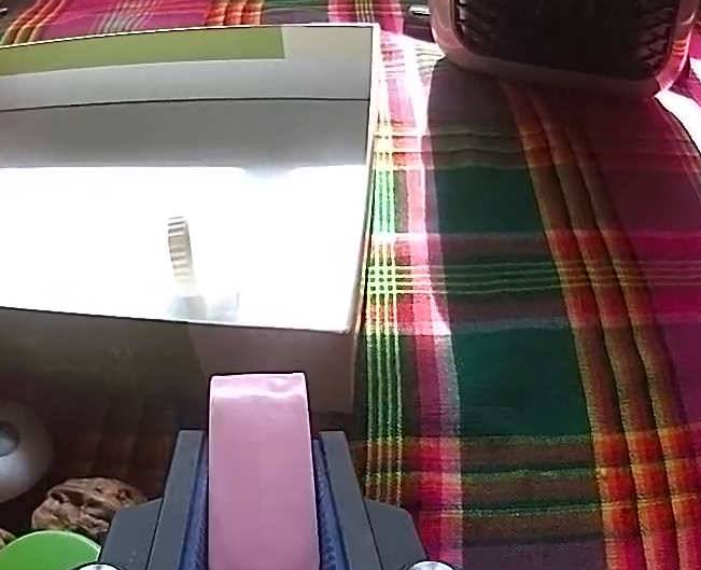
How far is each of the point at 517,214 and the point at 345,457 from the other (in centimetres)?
13.9

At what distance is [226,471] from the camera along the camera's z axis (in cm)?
10.6

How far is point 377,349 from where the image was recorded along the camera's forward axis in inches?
7.39

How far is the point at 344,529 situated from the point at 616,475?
0.099m

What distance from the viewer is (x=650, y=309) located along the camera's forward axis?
0.639 ft

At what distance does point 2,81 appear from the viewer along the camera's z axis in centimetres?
26.6

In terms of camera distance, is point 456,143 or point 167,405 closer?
point 167,405

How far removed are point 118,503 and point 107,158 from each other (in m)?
0.156

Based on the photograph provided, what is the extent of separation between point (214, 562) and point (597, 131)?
23.0cm

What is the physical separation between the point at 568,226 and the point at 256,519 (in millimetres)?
160

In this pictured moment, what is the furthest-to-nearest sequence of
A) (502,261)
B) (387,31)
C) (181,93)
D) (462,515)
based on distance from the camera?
(387,31), (181,93), (502,261), (462,515)

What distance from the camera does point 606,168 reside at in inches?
9.53

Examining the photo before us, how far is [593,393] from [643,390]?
0.016 metres

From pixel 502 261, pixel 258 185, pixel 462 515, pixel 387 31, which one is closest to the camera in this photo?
pixel 462 515

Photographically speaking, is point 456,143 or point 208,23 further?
point 208,23

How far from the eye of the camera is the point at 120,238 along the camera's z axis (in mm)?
218

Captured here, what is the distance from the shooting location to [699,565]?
141mm

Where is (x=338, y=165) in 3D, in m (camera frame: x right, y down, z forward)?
(-0.004, -0.044, 0.240)

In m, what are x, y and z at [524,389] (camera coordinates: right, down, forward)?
(0.049, 0.028, 0.177)

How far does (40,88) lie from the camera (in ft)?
0.882

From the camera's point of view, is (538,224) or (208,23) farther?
(208,23)

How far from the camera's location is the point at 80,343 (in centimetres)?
16.0

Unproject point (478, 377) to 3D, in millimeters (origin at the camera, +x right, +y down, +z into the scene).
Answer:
(36, 25, 180)
